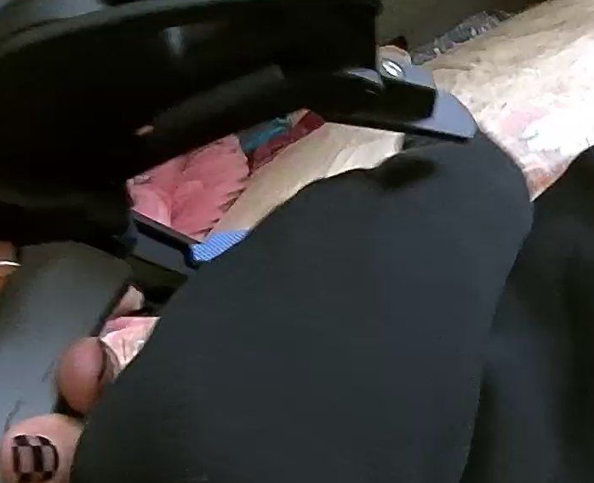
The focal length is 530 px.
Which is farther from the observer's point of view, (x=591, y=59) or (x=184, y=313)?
(x=591, y=59)

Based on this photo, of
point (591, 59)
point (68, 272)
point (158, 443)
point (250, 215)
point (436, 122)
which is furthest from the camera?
point (250, 215)

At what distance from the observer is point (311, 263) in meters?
0.102

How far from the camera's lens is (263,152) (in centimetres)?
179.6

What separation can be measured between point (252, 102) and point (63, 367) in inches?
2.71

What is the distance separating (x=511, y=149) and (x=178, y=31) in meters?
0.382

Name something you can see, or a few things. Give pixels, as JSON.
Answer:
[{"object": "black garment", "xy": [306, 356]}]

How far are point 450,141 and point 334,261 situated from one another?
0.074 m

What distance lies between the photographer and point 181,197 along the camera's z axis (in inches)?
51.08

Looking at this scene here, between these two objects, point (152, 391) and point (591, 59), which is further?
point (591, 59)

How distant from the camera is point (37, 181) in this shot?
3.84 inches

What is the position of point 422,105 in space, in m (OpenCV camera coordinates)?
(0.031, -0.037, 0.132)

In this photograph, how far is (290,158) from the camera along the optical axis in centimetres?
142.1

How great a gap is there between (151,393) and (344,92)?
0.256ft

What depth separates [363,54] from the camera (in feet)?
0.358

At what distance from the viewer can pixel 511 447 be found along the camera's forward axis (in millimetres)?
116

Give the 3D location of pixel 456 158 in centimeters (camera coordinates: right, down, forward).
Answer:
(4.6, -2.6, 14.9)

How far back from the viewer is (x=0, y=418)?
89 mm
